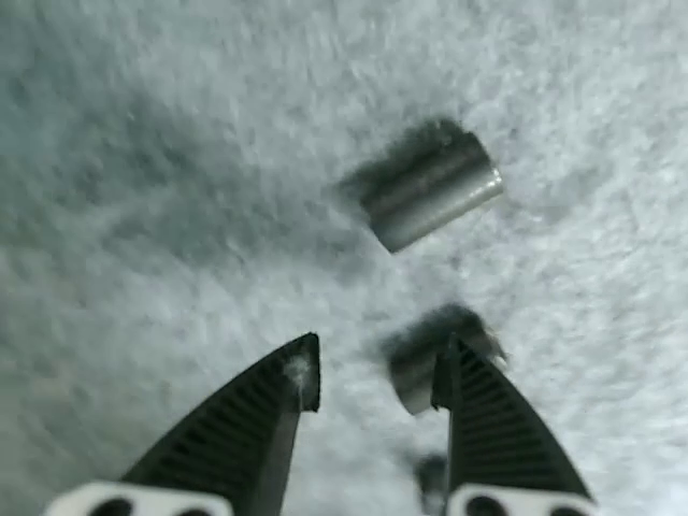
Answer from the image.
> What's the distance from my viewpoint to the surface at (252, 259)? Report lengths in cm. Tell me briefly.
Seen from the camera, the surface at (252, 259) lies at a depth of 14.6 centimetres.
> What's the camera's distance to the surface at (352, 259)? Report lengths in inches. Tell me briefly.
From where the picture was taken, the surface at (352, 259) is about 5.7 inches away.
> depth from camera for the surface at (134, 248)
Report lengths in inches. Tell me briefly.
From the lens, the surface at (134, 248) is about 5.7 inches away.
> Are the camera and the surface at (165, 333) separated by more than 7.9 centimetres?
yep
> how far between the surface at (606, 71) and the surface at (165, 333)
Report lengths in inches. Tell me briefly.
The Euclidean distance from the surface at (606, 71) to the surface at (165, 333) measures 5.8 inches.
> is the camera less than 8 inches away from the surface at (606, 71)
yep
